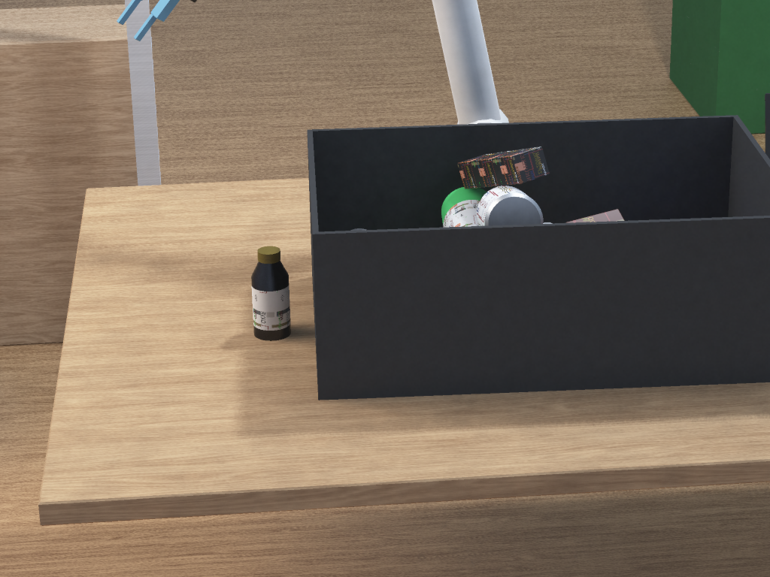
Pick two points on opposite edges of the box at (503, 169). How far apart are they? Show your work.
True size ≈ 4.4 cm
Endpoints: (501, 152), (505, 185)
Apparent size = √((505 - 501)² + (185 - 152)²) = 33 px
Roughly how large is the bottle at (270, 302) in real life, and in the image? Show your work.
True size ≈ 12.6 cm
Endpoints: (268, 246), (272, 340)
Apparent size = √((272 - 268)² + (340 - 246)²) = 94 px
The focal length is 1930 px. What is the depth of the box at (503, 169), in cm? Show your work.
Distance from the camera = focal length × true size / apparent size = 1930 × 4.4 / 33 = 257.3 cm
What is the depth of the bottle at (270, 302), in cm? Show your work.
Distance from the camera = focal length × true size / apparent size = 1930 × 12.6 / 94 = 258.7 cm
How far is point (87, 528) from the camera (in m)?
3.34
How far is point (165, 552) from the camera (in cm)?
326.4
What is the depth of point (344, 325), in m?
2.35
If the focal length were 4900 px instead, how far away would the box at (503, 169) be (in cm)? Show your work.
Distance from the camera = focal length × true size / apparent size = 4900 × 4.4 / 33 = 653.3 cm
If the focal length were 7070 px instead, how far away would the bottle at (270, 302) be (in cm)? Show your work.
Distance from the camera = focal length × true size / apparent size = 7070 × 12.6 / 94 = 947.7 cm
